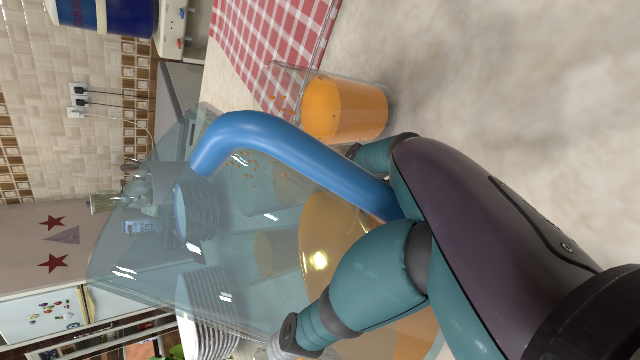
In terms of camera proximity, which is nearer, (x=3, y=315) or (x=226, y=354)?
(x=226, y=354)

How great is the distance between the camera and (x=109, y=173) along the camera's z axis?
2451 millimetres

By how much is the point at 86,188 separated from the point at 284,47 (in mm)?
2687

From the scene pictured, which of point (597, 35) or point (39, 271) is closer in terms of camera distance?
point (597, 35)

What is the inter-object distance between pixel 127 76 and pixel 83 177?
932 mm

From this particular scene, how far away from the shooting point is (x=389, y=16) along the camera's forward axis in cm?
29.4

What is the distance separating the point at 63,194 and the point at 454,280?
120.51 inches

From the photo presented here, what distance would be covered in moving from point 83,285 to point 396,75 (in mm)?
2621

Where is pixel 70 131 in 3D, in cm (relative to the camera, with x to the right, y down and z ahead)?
(-164.6, -32.0, 208.2)

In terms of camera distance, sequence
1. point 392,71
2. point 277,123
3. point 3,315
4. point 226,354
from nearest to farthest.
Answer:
1. point 277,123
2. point 392,71
3. point 226,354
4. point 3,315

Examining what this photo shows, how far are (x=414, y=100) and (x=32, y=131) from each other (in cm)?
255.0

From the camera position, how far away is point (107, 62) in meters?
1.884

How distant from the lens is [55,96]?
1.892 metres

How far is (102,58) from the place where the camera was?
6.091 ft

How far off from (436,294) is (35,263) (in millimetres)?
2785

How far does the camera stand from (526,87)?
206 millimetres

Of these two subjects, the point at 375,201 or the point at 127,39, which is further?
the point at 127,39

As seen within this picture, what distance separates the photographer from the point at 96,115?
2.054 meters

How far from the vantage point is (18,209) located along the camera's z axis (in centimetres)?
225.9

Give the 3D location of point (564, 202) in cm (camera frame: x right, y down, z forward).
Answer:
(15.0, 1.4, 19.3)

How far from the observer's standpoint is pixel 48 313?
218.2 centimetres

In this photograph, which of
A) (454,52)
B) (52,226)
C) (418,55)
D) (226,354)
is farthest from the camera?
(52,226)

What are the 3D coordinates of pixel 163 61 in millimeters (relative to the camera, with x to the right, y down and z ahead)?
(-941, -713, 1899)
